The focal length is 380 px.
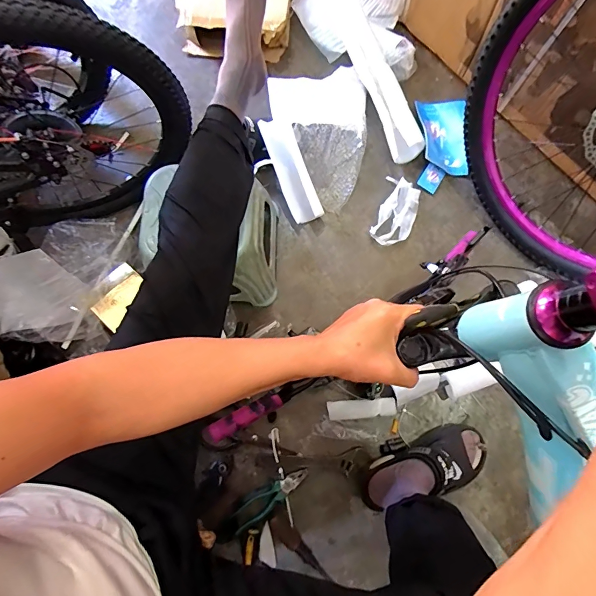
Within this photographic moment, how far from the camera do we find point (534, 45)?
2.707ft

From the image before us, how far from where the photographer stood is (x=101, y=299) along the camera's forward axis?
87.0 cm

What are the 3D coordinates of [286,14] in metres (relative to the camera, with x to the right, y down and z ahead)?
(-0.030, -0.745, 1.011)

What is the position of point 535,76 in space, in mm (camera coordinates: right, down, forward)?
(536, -500, 868)

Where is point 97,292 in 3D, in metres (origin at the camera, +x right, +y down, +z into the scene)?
(-0.459, -0.012, 0.881)

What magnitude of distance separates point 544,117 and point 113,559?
3.777 feet

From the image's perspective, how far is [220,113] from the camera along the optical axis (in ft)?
2.33

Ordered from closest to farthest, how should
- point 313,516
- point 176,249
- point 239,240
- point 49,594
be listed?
point 49,594
point 176,249
point 239,240
point 313,516

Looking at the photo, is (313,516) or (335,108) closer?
(313,516)

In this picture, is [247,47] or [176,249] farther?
[247,47]

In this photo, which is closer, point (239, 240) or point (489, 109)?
point (239, 240)

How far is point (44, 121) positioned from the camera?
0.70m

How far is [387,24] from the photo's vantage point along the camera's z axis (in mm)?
1069

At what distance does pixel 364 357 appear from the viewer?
40.8 centimetres

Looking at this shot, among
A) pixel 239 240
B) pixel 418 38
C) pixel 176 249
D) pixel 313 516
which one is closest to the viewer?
pixel 176 249

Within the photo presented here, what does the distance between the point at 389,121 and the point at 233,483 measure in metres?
0.96

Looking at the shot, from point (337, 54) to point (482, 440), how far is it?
1037 mm

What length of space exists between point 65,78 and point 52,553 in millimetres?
1115

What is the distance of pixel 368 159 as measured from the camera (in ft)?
3.22

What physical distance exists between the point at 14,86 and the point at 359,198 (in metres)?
0.80

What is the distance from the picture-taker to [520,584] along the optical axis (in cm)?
21.6

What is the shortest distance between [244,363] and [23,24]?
538 mm

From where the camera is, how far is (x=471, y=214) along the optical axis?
97.0cm
